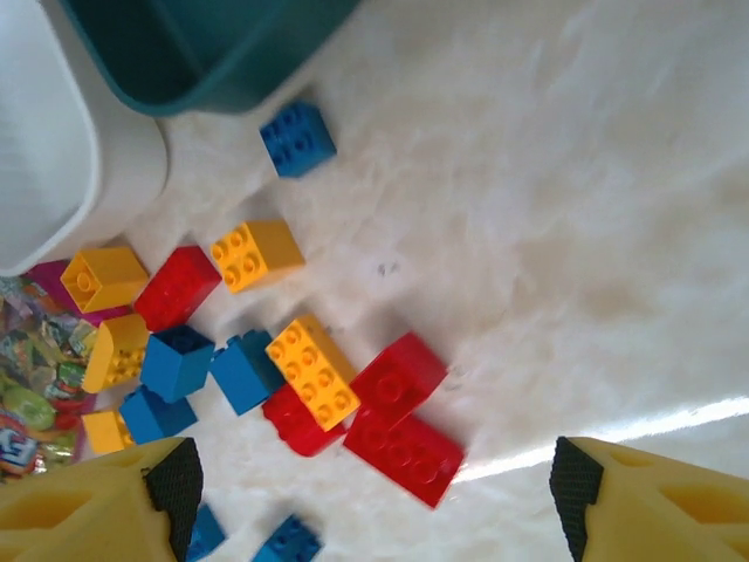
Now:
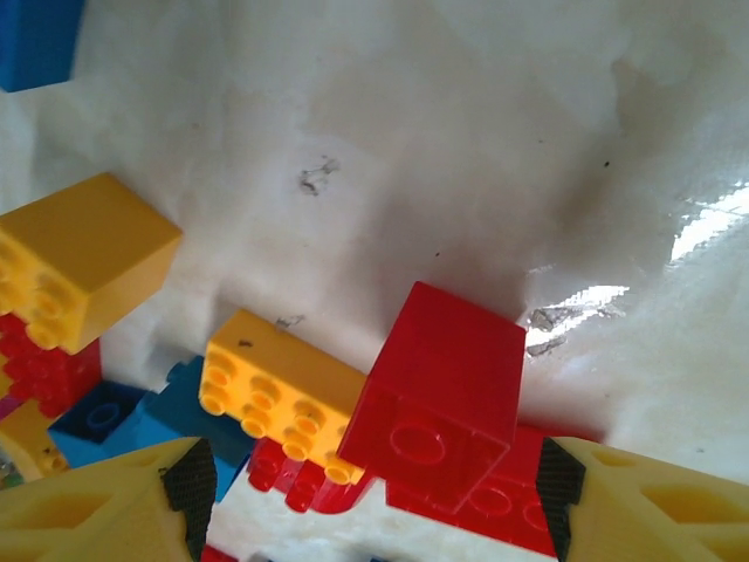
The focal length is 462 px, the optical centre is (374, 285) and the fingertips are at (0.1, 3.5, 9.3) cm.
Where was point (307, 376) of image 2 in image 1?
[333, 358]
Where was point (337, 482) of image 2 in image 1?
[318, 425]
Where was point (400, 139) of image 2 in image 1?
[431, 269]
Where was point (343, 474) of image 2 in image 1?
[325, 421]
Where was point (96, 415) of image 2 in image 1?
[178, 341]
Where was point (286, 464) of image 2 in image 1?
[288, 408]
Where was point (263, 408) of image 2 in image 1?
[304, 364]
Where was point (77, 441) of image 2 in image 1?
[167, 347]
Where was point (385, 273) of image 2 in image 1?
[395, 323]
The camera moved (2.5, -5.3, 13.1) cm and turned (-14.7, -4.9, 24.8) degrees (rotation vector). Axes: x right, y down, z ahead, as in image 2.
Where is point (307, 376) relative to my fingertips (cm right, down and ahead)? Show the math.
Match in image 1: (333, 358)
Lens distortion: small
With the camera's turn undone = (333, 358) rotated by (14.7, 4.9, -24.8) degrees = (381, 244)
Parallax in y = 244 − 376 = -132 px
Pixels from centre = 244 − 285 = -41 px
Depth = (focal length × move down − pixels from centre × move ahead) ÷ parallax = (462 × (-5.3) − (-41) × 13.1) ÷ (-132) = (-2448.6 − (-537.1)) ÷ (-132) = -1911.5 ÷ (-132) = 14.5 cm
Right of the camera = (x − centre x) × depth ÷ focal length = (307 − 374) × 14.5 ÷ 462 = -2.1 cm
Down from the camera = (y − centre y) × depth ÷ focal length = (376 − 285) × 14.5 ÷ 462 = 2.9 cm
From the fingertips = (right, down, depth) − fingertips = (-2.1, 2.9, 14.5) − (0.1, 3.5, 9.3) = (-2.2, -0.6, 5.2) cm
Would closing now pinch that exact spot? no
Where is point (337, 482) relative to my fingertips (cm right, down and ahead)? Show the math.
Match in image 1: (318, 425)
Lens distortion: small
With the camera's turn undone = (318, 425) rotated by (14.7, 4.9, -24.8) degrees = (395, 307)
Parallax in y = 307 − 482 = -175 px
Pixels from centre = 307 − 285 = 22 px
Depth = (focal length × move down − pixels from centre × move ahead) ÷ parallax = (462 × (-5.3) − 22 × 13.1) ÷ (-175) = (-2448.6 − 288.2) ÷ (-175) = -2736.8 ÷ (-175) = 15.6 cm
Right of the camera = (x − centre x) × depth ÷ focal length = (337 − 374) × 15.6 ÷ 462 = -1.2 cm
Down from the camera = (y − centre y) × depth ÷ focal length = (482 − 285) × 15.6 ÷ 462 = 6.7 cm
From the fingertips = (right, down, depth) − fingertips = (-1.2, 6.7, 15.6) − (0.1, 3.5, 9.3) = (-1.3, 3.2, 6.3) cm
Would closing now pinch that exact spot? no
